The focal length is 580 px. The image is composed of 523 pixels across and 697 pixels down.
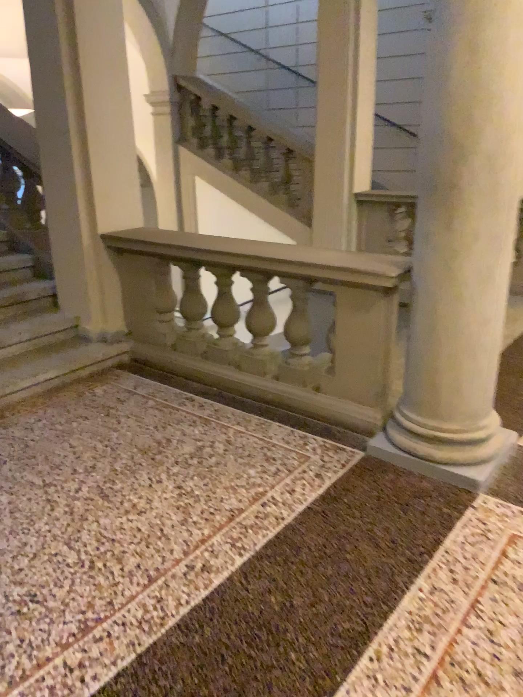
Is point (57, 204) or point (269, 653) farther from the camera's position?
point (57, 204)

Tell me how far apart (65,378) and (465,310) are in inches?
92.8

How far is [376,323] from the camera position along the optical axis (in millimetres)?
2783

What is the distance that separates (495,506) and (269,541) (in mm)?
948

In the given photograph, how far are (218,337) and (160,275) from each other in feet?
1.83

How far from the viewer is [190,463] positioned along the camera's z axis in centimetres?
272

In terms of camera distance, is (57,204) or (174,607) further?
(57,204)

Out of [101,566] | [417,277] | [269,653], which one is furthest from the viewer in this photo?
[417,277]

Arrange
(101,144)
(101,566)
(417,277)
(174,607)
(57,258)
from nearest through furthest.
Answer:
(174,607)
(101,566)
(417,277)
(101,144)
(57,258)

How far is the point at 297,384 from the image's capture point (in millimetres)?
3215

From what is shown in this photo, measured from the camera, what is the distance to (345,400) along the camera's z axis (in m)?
2.96

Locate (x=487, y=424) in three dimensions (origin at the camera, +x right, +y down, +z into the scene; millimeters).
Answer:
(994, 367, 2539)

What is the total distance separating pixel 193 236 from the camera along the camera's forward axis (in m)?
3.42

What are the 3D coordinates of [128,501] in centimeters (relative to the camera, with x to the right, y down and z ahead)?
(-56, 67, 244)

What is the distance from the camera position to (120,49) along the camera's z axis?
11.3ft

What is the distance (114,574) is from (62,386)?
1.73m

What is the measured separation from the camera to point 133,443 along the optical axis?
2.89 metres

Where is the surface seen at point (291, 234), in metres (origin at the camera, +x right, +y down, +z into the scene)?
(0.18, -0.63, 3.43)

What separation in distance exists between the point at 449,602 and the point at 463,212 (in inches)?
55.3

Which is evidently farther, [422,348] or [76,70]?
[76,70]

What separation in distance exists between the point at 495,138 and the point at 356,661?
5.97 feet

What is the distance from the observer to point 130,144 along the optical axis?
365 centimetres

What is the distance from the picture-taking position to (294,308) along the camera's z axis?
3.16m
